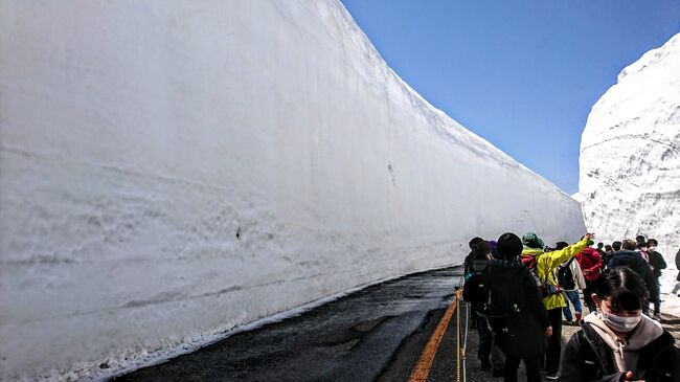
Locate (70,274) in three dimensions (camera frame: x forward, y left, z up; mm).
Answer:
(4109, 2253, -700)

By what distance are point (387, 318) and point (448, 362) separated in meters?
2.46

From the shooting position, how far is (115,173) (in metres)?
4.74

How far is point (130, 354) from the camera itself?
4.68m

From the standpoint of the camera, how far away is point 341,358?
15.3 feet

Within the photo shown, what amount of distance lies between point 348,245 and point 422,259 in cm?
786

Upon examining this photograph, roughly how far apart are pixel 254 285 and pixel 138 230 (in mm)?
2487

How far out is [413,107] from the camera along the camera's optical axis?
22.3 m

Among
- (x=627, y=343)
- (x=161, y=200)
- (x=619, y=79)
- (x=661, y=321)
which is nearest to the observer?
(x=627, y=343)

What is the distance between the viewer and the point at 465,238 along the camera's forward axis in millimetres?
25547

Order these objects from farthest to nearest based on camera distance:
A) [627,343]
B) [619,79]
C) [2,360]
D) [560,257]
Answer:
[619,79] → [560,257] → [2,360] → [627,343]

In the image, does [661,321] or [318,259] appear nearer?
[661,321]

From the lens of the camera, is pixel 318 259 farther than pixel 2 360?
Yes

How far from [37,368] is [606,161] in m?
18.9

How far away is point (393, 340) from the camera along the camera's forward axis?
5.44 metres

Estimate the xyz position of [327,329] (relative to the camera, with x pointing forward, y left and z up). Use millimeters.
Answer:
(6195, 152, -1741)

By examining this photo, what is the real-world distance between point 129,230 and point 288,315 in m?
3.31

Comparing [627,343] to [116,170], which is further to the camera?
[116,170]

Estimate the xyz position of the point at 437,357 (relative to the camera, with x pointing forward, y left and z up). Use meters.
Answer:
(4.68, -0.93, -1.59)

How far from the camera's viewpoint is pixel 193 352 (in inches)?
199

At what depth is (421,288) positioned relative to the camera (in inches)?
448

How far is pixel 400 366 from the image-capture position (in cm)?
435

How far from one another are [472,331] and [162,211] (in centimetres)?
405
